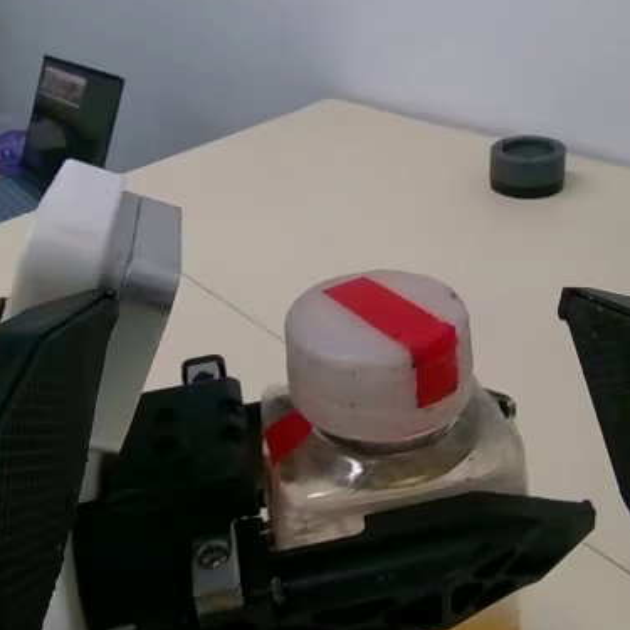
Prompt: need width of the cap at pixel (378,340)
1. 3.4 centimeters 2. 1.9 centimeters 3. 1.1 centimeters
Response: 1

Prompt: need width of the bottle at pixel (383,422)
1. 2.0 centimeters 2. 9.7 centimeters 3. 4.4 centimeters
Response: 3

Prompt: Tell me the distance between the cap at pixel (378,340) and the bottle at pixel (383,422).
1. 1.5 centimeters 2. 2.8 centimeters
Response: 1

